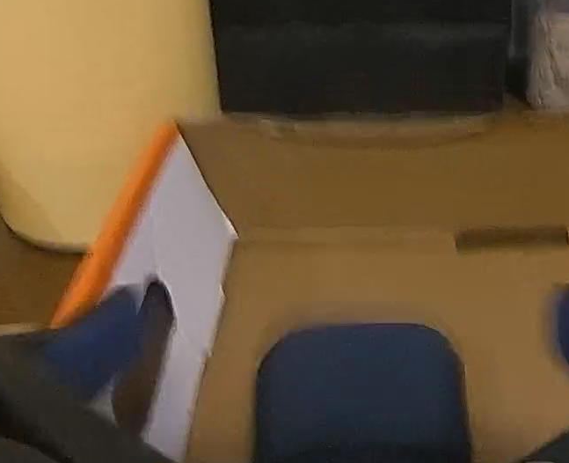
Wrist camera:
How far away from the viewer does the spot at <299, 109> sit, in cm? 44.4 centimeters
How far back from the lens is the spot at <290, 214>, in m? 0.318 meters
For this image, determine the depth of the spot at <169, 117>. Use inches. 12.3 inches
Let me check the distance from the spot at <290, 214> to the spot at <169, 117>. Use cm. 7.5 centimeters
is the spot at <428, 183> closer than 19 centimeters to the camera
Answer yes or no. no
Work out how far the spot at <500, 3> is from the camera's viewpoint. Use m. 0.390 meters
